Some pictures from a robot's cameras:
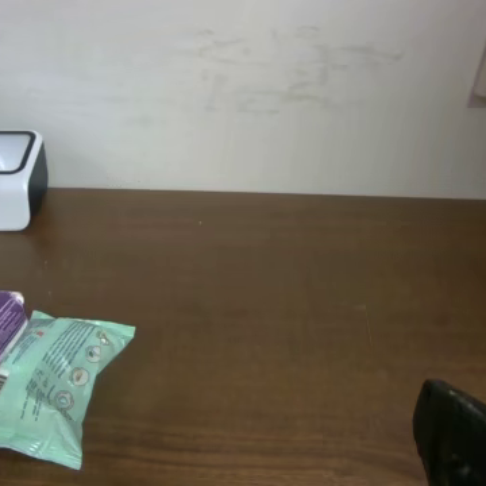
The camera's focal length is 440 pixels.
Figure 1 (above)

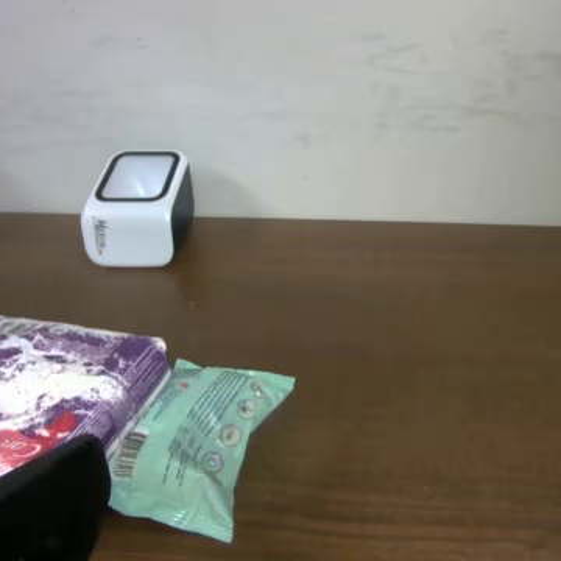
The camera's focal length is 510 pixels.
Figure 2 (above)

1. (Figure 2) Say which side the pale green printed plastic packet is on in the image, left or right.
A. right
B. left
B
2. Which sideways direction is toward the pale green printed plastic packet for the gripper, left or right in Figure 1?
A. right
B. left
B
